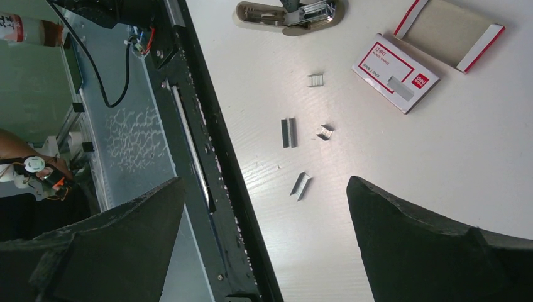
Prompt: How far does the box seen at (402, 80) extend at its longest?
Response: Approx. 0.069 metres

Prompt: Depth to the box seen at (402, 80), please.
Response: Approx. 0.234 metres

